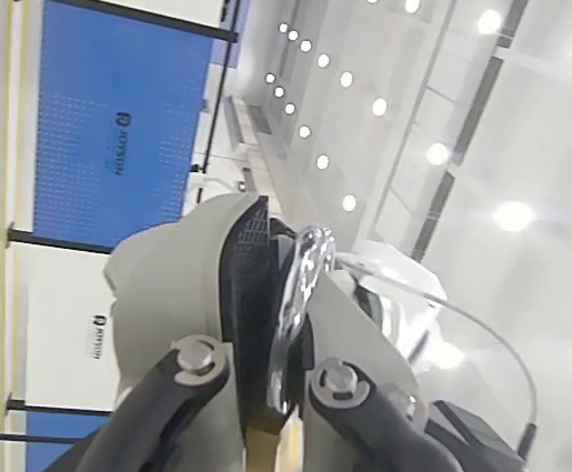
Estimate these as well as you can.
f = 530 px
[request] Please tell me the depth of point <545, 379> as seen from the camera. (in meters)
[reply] 7.87
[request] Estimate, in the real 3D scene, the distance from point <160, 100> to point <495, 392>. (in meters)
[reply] 6.73
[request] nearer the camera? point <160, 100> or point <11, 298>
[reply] point <160, 100>
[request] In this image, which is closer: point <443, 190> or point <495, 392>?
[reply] point <495, 392>
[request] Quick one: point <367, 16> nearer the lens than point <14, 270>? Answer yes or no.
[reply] No.
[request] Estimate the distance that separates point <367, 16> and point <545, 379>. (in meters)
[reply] 8.27
